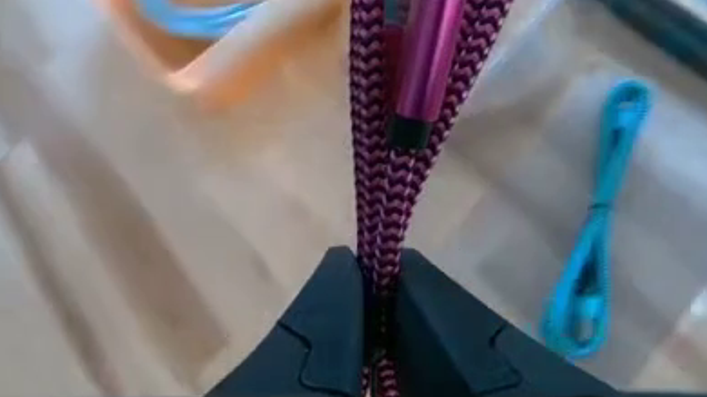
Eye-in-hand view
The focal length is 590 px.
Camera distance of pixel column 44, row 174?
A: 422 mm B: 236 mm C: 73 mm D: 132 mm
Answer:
A
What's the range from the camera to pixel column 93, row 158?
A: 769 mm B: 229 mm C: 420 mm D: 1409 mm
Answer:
C
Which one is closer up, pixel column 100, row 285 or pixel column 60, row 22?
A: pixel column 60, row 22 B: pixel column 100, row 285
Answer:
B
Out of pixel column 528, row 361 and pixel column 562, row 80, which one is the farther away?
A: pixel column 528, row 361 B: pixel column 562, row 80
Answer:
B
